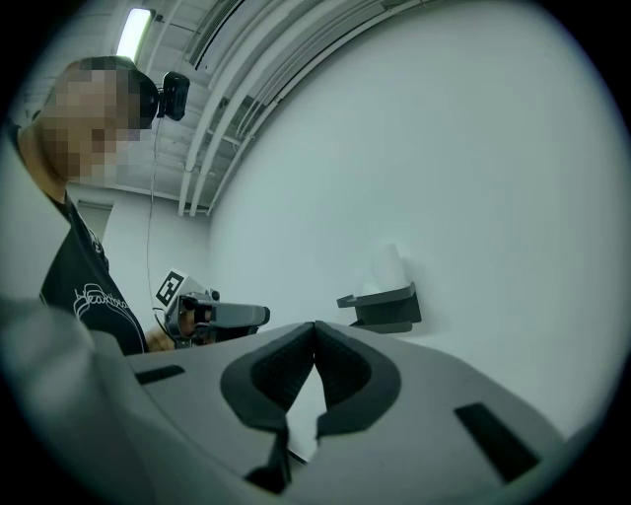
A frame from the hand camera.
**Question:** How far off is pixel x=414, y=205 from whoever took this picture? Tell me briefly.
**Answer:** I'd say 322 mm.

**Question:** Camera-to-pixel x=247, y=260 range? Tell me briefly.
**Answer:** Approximately 900 mm.

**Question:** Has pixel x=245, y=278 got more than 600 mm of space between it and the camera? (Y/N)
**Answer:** Y

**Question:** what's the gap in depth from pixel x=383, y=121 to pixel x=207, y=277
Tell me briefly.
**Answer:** 1401 mm.

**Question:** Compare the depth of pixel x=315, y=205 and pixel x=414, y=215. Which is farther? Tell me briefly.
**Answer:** Pixel x=315, y=205 is the farther one.

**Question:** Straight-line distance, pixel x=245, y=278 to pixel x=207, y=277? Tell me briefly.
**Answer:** Straight line: 1366 mm.

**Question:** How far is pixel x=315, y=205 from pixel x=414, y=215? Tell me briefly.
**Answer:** About 341 mm.

